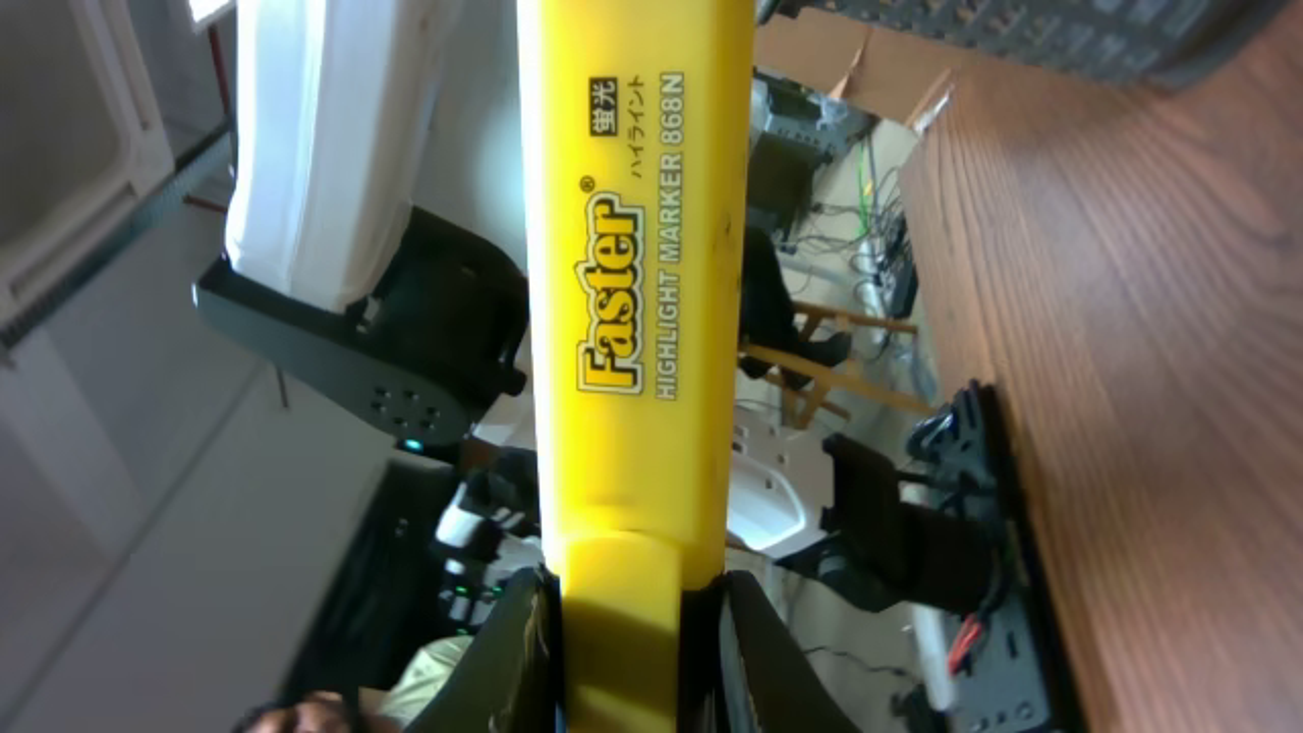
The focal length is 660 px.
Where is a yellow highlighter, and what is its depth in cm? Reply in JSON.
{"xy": [636, 68], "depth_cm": 6.9}
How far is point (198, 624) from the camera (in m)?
3.477
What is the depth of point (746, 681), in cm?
6.5
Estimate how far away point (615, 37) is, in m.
0.068
